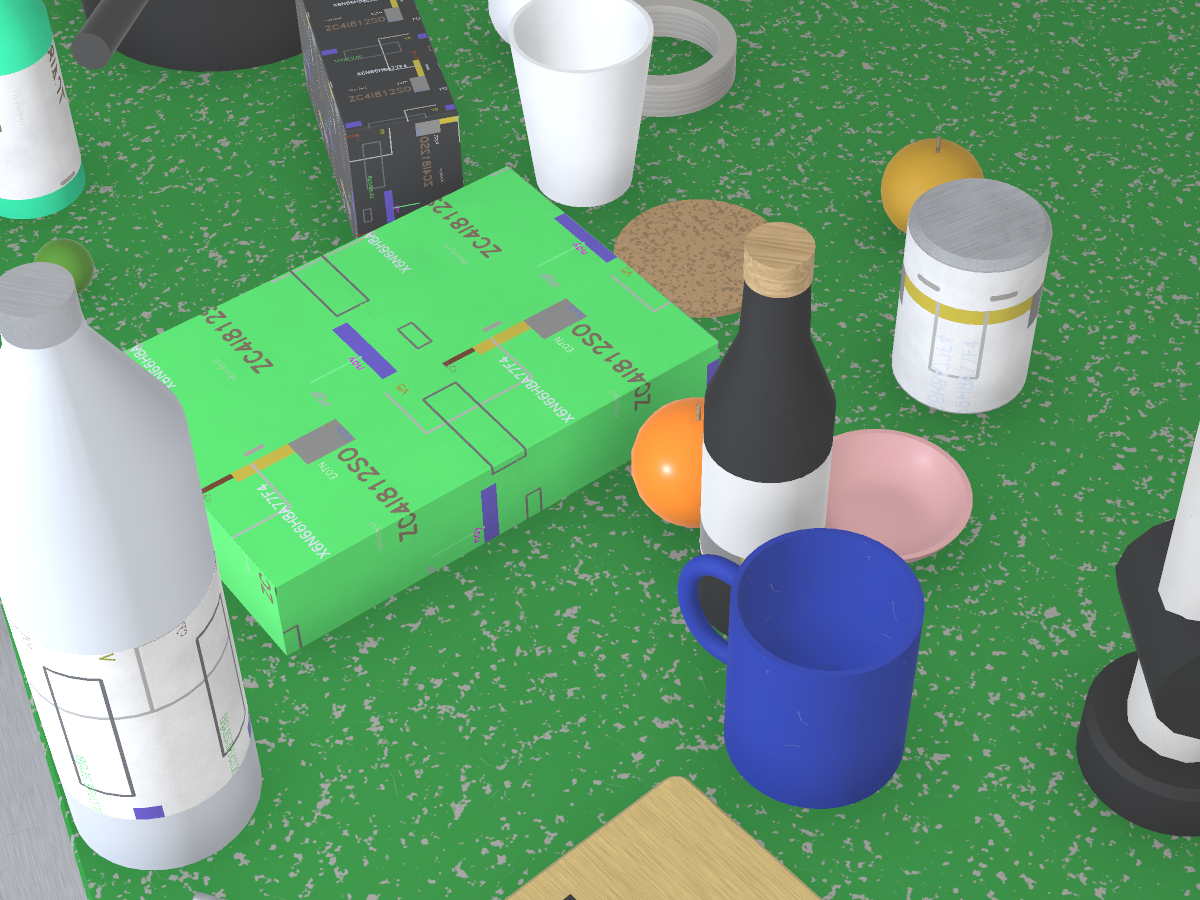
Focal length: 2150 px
camera depth of the bowl at (x=897, y=491): 1.12 meters.
point (x=530, y=639) vs the cup at (x=582, y=104) nearer camera: Point (x=530, y=639).
the coaster at (x=691, y=253) depth value: 1.26 meters.
the box at (x=416, y=398)-to-point (x=56, y=816) depth gap: 0.73 meters.
sensor-to-point (x=946, y=115) distance: 1.35 meters.
measured depth of point (x=281, y=199): 1.30 meters.
depth to point (x=224, y=489): 1.06 meters.
